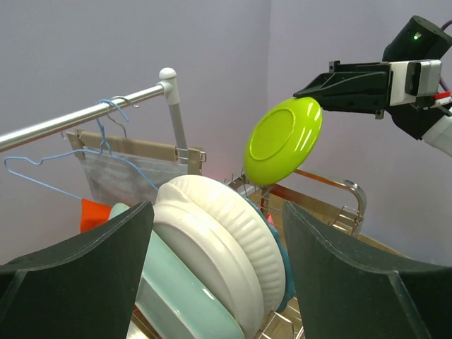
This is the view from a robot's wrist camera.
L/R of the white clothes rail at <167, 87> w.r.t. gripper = left
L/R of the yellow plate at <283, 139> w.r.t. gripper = right
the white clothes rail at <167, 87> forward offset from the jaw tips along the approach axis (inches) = 14.0
